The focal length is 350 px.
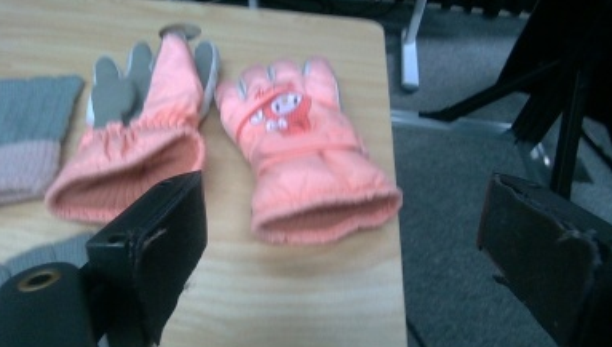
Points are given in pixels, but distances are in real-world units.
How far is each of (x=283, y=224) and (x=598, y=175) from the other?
136.4 centimetres

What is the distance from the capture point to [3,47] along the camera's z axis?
381 millimetres

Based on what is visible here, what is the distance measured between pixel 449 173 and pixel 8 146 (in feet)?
3.62

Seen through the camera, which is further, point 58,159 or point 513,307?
point 513,307

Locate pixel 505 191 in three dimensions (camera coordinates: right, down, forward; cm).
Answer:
(4.9, 0.4, 8.4)

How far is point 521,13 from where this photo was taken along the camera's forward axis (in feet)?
6.30

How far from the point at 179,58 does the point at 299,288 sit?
207mm

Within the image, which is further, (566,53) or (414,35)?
(414,35)

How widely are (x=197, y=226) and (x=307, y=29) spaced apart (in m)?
0.41

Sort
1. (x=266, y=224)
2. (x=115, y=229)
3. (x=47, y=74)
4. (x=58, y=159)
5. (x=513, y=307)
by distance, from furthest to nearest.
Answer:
1. (x=513, y=307)
2. (x=47, y=74)
3. (x=58, y=159)
4. (x=266, y=224)
5. (x=115, y=229)

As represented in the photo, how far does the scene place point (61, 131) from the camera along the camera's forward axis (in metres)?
0.28

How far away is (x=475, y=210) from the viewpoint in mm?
1029

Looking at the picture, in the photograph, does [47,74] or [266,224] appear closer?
[266,224]

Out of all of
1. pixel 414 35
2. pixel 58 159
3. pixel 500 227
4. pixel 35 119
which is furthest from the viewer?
pixel 414 35

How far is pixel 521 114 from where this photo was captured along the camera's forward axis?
1206mm

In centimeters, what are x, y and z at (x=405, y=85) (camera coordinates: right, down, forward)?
(39.4, -34.9, 138.0)

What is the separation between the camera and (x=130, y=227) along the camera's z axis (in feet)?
0.21

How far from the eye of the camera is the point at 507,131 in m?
1.25

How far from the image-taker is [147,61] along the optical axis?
0.33 meters

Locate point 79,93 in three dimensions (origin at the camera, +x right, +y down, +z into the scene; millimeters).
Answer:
(-217, -76, 331)

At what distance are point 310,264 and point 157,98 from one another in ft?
0.56

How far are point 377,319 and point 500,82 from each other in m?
1.22

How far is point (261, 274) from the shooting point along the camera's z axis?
0.22m
